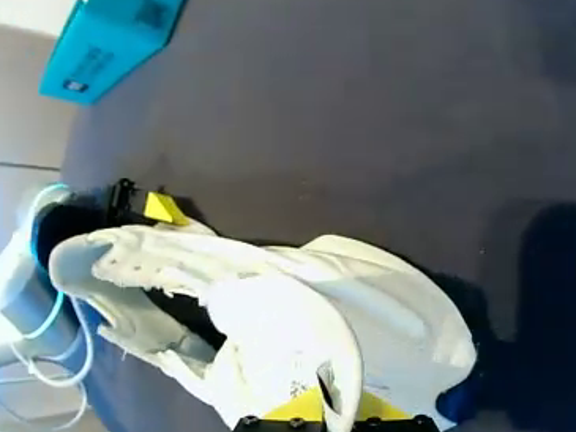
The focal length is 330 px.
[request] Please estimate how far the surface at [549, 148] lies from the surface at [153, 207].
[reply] 0.280 m
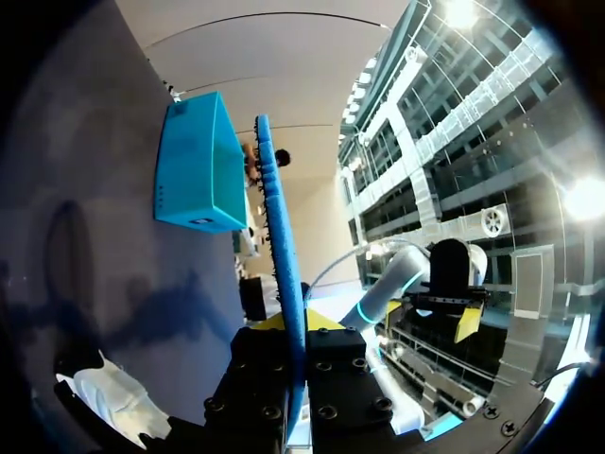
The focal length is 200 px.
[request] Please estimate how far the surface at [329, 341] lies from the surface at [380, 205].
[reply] 6.731 m
